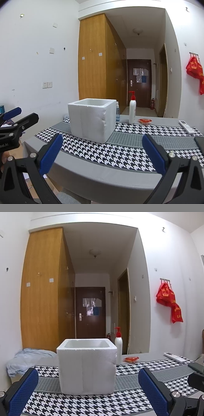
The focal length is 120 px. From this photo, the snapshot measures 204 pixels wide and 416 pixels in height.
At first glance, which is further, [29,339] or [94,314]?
[94,314]

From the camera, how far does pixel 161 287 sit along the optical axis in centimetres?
159.9

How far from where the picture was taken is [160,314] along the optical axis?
163.9 cm

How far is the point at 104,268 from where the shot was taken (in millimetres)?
3844

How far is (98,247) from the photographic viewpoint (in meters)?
2.492

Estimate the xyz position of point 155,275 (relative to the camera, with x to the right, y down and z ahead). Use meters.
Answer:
(0.817, -0.610, 1.655)

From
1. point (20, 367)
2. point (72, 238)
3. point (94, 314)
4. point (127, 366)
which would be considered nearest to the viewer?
point (127, 366)

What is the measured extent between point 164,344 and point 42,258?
2256mm

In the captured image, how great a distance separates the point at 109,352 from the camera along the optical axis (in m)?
0.339

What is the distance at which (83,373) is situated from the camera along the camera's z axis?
32.6 centimetres

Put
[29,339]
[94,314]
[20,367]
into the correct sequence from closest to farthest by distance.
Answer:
[20,367], [29,339], [94,314]

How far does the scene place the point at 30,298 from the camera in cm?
150.9

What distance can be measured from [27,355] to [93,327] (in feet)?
9.758

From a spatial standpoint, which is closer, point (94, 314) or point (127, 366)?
point (127, 366)

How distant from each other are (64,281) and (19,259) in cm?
90.2

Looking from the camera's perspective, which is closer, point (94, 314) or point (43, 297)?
point (43, 297)

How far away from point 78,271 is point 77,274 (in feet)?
0.550

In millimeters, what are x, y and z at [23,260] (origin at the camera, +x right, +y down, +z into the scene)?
(-1184, -910, 1485)

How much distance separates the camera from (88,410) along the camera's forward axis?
0.250m

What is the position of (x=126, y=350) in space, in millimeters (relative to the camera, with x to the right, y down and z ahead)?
(631, 887, 2891)

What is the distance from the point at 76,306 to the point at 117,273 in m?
1.803

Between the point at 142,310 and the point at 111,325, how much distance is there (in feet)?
7.312

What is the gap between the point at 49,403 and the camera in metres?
0.261
